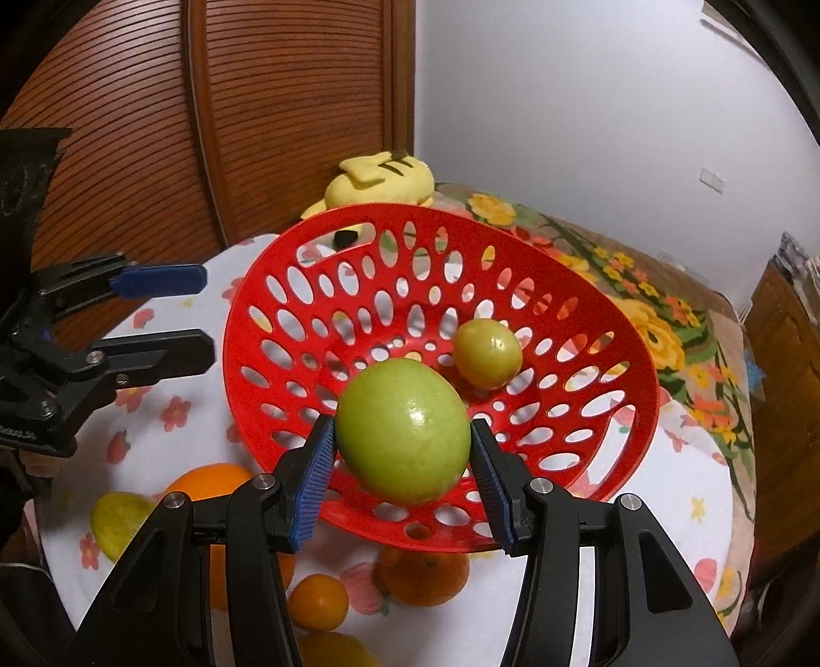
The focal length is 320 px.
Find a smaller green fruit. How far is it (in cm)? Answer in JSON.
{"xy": [488, 353], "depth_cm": 20.7}
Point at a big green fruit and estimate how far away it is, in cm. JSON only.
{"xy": [404, 430], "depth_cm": 9.4}
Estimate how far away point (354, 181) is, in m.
0.84
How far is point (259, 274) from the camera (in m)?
0.18
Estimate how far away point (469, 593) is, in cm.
13.6
